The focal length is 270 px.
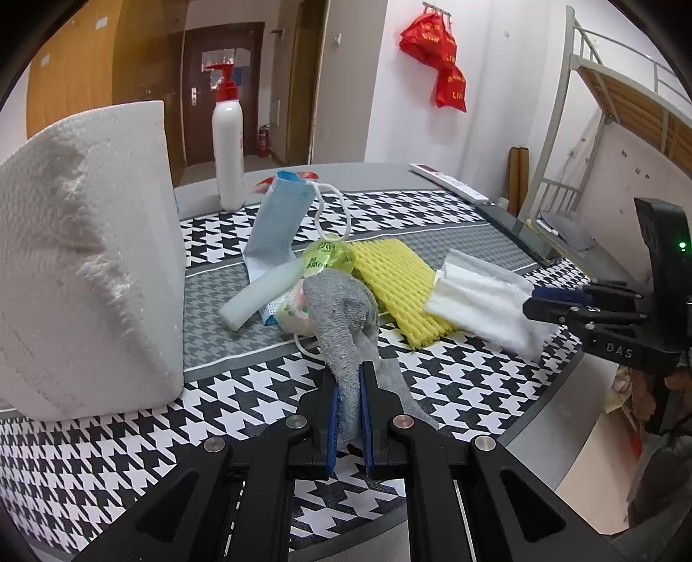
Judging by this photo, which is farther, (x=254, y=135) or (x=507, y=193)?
(x=254, y=135)

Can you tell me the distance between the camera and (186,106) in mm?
2253

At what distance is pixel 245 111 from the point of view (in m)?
2.71

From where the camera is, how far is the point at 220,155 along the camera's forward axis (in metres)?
0.26

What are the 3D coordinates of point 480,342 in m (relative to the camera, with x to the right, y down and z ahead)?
(0.108, 0.034, 0.197)

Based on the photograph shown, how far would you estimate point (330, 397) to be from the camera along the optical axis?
0.291ft

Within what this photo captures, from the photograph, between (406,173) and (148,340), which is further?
(406,173)

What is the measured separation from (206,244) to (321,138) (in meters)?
1.81

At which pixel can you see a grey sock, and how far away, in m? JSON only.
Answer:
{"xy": [341, 311], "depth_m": 0.120}

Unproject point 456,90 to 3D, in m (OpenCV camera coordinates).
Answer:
(0.607, -1.174, 1.047)

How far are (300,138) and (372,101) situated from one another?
5.196 feet

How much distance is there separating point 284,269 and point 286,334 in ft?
0.18

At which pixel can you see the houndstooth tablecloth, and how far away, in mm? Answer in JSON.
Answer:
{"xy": [454, 389], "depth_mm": 165}

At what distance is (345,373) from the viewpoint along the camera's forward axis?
0.353ft

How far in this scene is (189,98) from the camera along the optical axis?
2.19 meters

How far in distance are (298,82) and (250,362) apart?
2811mm

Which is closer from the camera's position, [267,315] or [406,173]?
[267,315]

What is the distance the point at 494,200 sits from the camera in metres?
1.97

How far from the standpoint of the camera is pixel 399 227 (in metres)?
0.32
